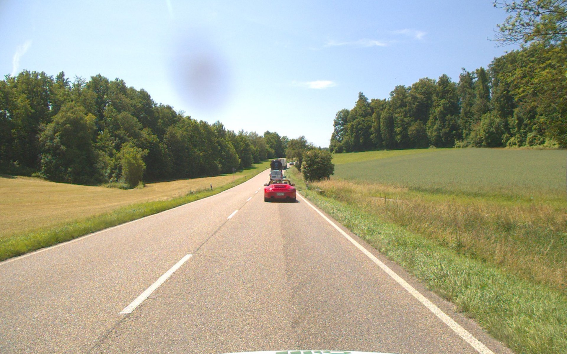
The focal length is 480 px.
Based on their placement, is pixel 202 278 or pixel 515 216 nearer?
pixel 202 278

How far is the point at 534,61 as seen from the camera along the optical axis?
1021 inches

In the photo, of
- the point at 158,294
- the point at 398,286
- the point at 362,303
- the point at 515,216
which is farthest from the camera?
the point at 515,216

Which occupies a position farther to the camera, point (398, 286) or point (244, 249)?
point (244, 249)

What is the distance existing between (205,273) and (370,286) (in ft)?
8.78

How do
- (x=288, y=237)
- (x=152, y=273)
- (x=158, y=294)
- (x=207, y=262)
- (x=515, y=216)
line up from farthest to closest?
(x=515, y=216), (x=288, y=237), (x=207, y=262), (x=152, y=273), (x=158, y=294)

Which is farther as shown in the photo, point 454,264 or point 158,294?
point 454,264

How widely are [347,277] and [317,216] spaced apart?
1138cm

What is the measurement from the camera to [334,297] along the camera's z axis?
20.1 ft

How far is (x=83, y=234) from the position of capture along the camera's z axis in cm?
1362

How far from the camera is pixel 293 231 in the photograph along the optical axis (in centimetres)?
1345

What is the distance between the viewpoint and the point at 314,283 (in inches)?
272

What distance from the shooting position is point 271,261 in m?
8.77

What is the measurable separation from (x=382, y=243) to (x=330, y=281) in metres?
3.84

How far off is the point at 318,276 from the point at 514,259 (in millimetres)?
6422

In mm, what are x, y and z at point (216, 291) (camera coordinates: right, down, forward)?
(-980, 1527, 6515)

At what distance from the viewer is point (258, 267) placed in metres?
8.16

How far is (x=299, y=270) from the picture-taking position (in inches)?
314

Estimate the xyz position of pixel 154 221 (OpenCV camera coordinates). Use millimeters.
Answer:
(-5105, 1736, 18230)

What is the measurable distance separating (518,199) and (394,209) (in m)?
18.1

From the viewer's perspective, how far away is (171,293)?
6.38 meters

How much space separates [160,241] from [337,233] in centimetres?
472

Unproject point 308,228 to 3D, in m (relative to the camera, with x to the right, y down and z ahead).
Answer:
(0.62, 1.55, 14.34)
